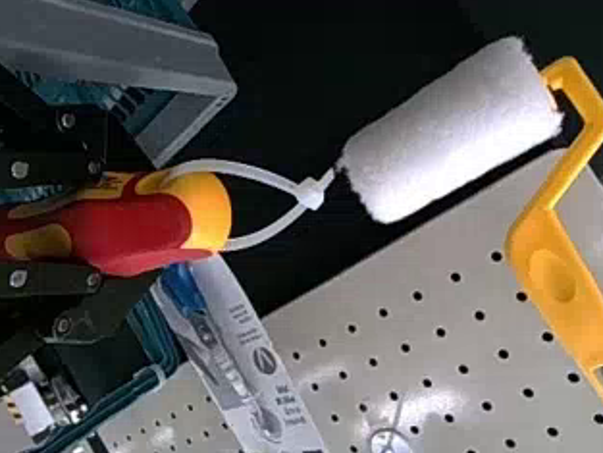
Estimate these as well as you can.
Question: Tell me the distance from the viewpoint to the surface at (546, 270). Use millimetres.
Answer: about 153 millimetres

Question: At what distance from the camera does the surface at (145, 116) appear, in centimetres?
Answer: about 24.3 centimetres

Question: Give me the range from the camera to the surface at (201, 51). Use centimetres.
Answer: about 20.9 centimetres

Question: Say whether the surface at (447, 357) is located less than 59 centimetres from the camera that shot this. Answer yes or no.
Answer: yes

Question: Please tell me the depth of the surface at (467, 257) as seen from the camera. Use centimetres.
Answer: about 26.2 centimetres

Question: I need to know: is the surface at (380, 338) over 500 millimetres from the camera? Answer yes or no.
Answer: no

